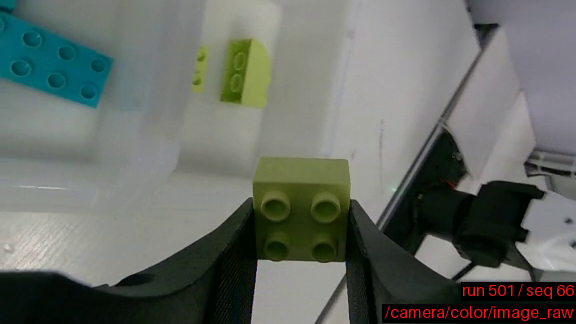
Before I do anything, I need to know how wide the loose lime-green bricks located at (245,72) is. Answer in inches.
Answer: 1.4
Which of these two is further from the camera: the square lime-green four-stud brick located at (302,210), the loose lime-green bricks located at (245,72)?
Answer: loose lime-green bricks
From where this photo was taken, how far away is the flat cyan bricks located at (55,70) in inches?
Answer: 8.3
